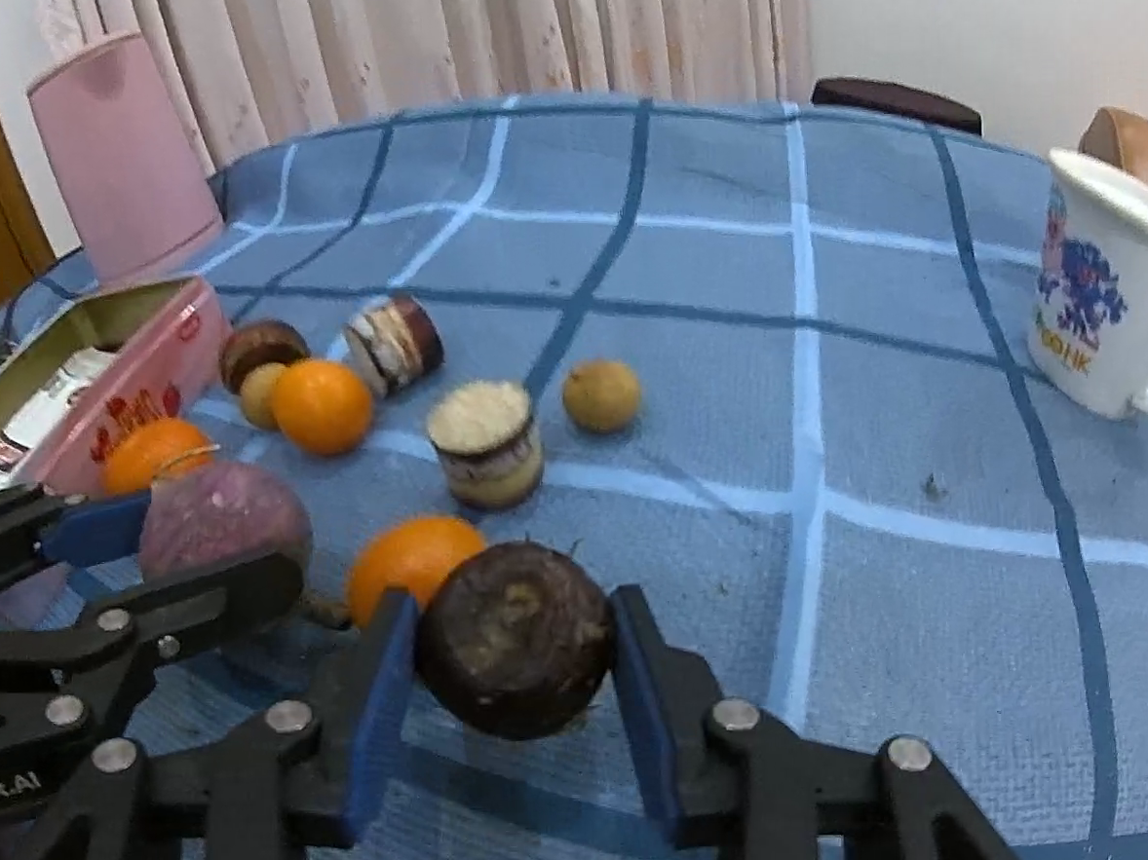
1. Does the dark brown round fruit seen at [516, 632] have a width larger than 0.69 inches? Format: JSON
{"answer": true}
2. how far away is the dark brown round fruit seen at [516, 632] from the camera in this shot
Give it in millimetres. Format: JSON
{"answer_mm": 106}
